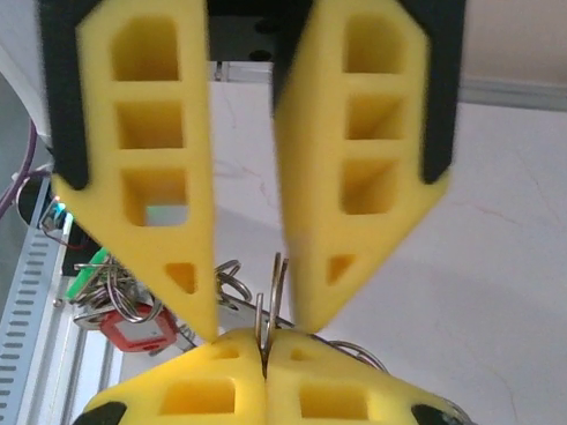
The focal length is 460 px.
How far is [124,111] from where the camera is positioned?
0.071 m

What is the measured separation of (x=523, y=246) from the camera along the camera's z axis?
601mm

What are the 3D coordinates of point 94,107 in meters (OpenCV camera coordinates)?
(-0.029, -0.016, 0.068)

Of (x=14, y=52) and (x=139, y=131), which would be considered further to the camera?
(x=14, y=52)

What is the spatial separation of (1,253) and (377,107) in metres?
0.526

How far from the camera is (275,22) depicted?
0.113 meters

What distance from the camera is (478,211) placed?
616mm

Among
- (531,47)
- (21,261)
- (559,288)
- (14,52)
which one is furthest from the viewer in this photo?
(531,47)

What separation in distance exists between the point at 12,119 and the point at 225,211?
0.306m

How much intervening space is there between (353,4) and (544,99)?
0.839 metres

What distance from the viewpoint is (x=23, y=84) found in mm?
354

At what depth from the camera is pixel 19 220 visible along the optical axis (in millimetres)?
509

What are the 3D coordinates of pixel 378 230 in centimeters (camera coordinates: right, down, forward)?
(1.7, 0.3, 8.3)

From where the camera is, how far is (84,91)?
0.222 ft

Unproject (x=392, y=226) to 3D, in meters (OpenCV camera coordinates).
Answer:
(0.019, 0.003, 0.083)

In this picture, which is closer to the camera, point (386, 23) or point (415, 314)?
point (386, 23)

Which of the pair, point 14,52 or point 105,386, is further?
point 105,386

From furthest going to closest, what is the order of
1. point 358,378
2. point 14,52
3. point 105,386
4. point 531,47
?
point 531,47, point 105,386, point 14,52, point 358,378

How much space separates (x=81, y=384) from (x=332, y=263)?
44.3cm

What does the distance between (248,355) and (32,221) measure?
0.517 meters

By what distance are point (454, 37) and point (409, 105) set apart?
0.014m

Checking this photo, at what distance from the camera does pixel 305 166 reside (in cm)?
8.9

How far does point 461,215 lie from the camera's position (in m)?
0.609
